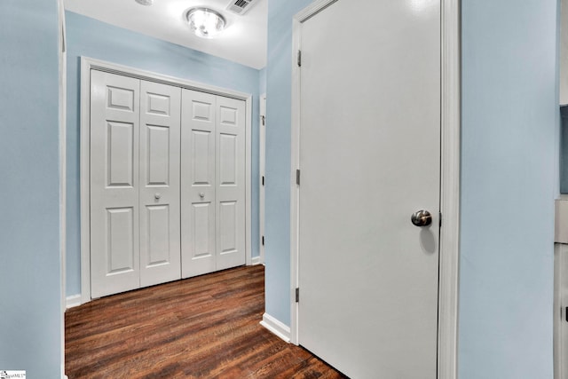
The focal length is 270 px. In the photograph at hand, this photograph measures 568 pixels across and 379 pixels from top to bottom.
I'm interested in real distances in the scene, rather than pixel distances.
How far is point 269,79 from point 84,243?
206 cm

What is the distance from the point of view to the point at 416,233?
1.12 m

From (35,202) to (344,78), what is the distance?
4.89ft

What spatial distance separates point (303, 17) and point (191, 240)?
2315 millimetres

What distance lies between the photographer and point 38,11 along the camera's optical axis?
105 centimetres

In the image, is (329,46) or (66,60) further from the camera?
(66,60)

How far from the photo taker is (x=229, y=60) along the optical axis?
310 cm

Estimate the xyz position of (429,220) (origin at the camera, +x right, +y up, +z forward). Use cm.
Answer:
(58, -12, 108)

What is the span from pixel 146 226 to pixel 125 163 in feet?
2.07

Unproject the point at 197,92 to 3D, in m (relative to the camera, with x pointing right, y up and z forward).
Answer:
(-0.93, 1.04, 2.89)

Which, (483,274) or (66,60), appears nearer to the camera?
(483,274)

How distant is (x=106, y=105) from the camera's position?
2400 millimetres

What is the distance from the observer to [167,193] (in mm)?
2719

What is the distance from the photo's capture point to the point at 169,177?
2.73 meters

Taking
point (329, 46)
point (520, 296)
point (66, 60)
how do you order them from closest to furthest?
point (520, 296), point (329, 46), point (66, 60)

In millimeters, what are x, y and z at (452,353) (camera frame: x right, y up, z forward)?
(638, -623, 1017)

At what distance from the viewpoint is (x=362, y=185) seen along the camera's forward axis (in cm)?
132

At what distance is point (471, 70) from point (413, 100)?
22 cm

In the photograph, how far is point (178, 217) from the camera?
9.16ft

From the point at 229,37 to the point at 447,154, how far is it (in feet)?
7.87

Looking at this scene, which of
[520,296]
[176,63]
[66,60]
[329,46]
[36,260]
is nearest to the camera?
[520,296]

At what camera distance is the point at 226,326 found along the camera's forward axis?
1920mm

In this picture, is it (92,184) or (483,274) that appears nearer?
(483,274)
